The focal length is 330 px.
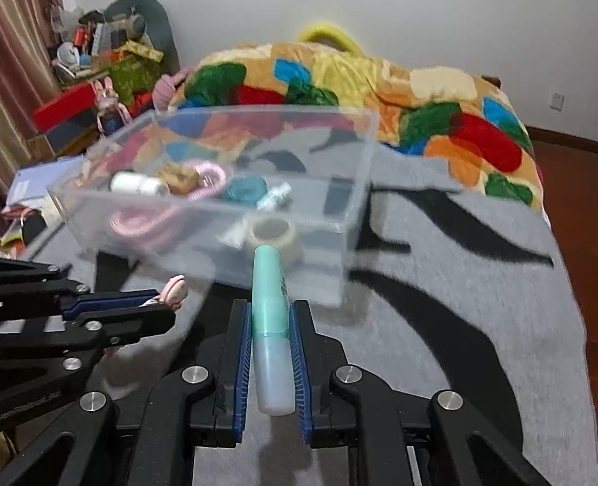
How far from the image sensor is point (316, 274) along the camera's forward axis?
194mm

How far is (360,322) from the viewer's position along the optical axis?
0.651ft

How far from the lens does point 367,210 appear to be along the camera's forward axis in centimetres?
27.8

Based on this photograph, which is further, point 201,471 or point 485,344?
point 485,344

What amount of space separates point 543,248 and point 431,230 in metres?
0.10

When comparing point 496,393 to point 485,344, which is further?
point 485,344

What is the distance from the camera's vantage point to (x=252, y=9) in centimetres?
138.3

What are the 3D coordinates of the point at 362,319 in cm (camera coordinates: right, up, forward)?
(4.0, -4.7, 20.0)

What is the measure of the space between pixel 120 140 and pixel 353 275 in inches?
10.33

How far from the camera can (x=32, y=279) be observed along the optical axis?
0.451 ft

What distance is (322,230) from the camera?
0.17 m

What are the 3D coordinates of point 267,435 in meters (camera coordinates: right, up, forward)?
(-0.014, -0.100, 0.150)

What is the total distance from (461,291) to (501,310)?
0.03 m

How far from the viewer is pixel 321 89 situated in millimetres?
762

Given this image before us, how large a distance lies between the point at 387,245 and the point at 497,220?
0.11 metres

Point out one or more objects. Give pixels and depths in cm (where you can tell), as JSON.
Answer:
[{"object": "multicoloured quilt", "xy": [433, 111], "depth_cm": 63.2}, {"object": "grey bedspread", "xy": [459, 330], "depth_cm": 18.3}, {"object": "mint green marker", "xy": [270, 298], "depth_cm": 12.6}, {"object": "hair tie", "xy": [172, 291]}, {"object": "clear plastic box", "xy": [358, 196]}]

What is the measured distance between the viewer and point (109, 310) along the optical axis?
0.481 ft

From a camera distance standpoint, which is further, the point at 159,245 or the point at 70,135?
the point at 70,135
